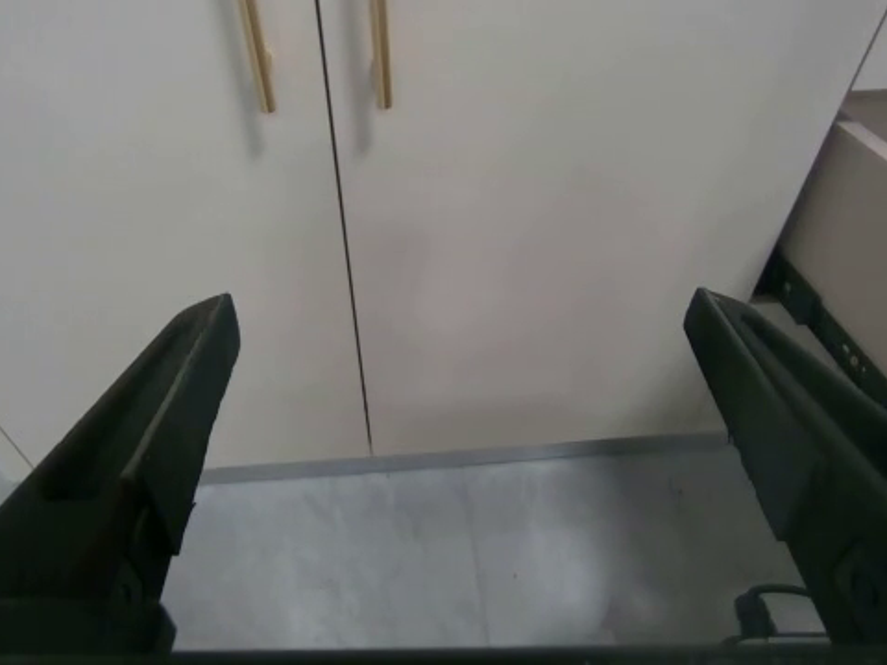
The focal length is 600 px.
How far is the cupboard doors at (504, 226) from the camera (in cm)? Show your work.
Physical size ≈ 40.8 cm
Edge pixels: (348, 226), (780, 226)
Apparent size = 780 - 348 = 432 px
Distance from the camera = focal length · physical size / apparent size = 600 · 40.8 / 432 = 56.7 cm
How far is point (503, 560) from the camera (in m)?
0.799
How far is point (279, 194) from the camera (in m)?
0.500
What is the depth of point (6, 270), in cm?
52.3
